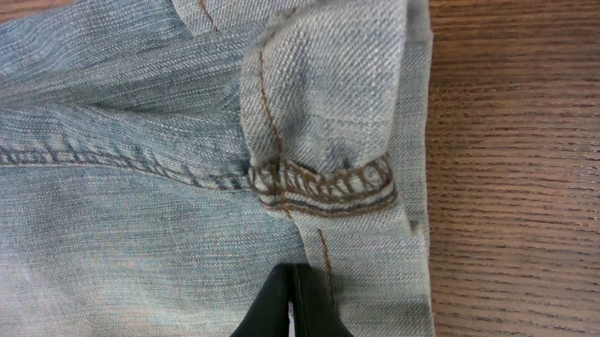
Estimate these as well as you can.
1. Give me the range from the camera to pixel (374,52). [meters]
0.071 m
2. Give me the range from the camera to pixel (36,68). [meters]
0.112 m
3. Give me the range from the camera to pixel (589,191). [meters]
0.082 m
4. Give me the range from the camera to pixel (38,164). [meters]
0.116 m
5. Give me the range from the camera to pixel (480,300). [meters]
0.091 m
